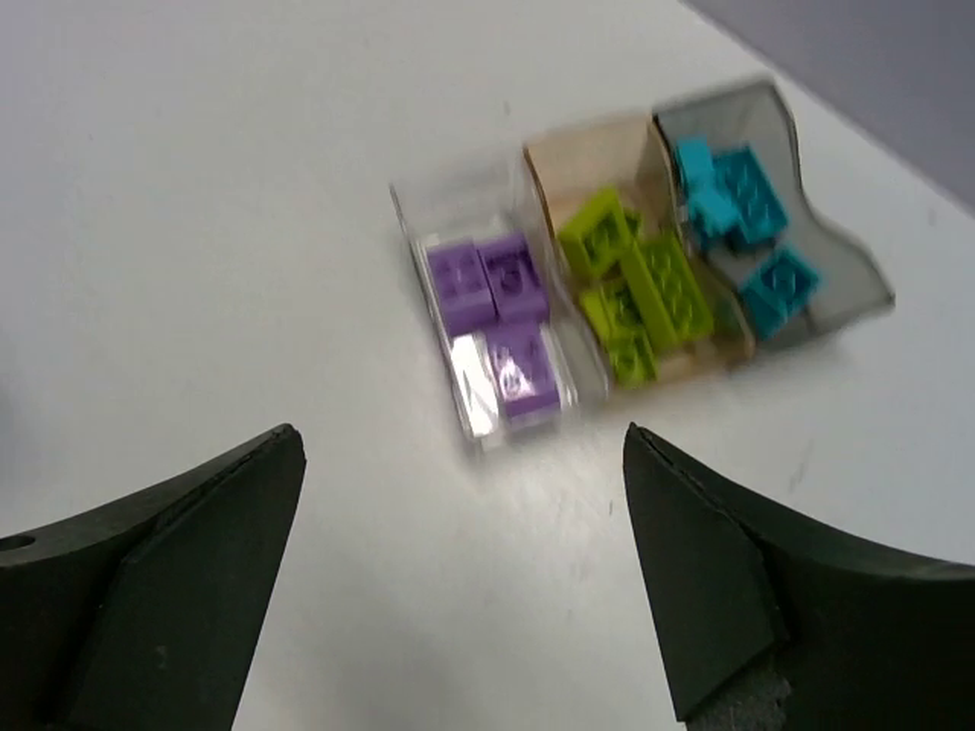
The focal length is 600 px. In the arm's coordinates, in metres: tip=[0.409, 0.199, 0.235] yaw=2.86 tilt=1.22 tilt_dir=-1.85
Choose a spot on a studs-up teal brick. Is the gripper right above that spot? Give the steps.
Studs-up teal brick: at (780, 288)
Where the gripper would land: (480, 520)
Error right in the image ~ 0.180 m
Error up in the image ~ 0.131 m
Image right, in the arm's axes = (cos(yaw), sin(yaw)) = (cos(2.86), sin(2.86)) = (-0.961, 0.278)
Image up, in the arm's axes = (-sin(yaw), cos(yaw)) = (-0.278, -0.961)
Move = error right * image right + error up * image up = 0.180 * (-0.961, 0.278) + 0.131 * (-0.278, -0.961) = (-0.209, -0.076) m
Goal = tip + move = (0.409, 0.199) + (-0.209, -0.076) = (0.200, 0.123) m
Length of the move = sqrt((-0.209)**2 + (-0.076)**2) = 0.222 m
Lined up (within 0.02 m)? 0.222 >= 0.02, so no
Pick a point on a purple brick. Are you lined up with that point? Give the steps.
Purple brick: at (465, 297)
Where the gripper would land: (480, 520)
Error right in the image ~ -0.009 m
Error up in the image ~ 0.133 m
Image right, in the arm's axes = (cos(yaw), sin(yaw)) = (cos(2.86), sin(2.86)) = (-0.961, 0.278)
Image up, in the arm's axes = (-sin(yaw), cos(yaw)) = (-0.278, -0.961)
Move = error right * image right + error up * image up = -0.009 * (-0.961, 0.278) + 0.133 * (-0.278, -0.961) = (-0.028, -0.130) m
Goal = tip + move = (0.409, 0.199) + (-0.028, -0.130) = (0.381, 0.069) m
Length of the move = sqrt((-0.028)**2 + (-0.130)**2) = 0.133 m
Lined up (within 0.02 m)? 0.133 >= 0.02, so no
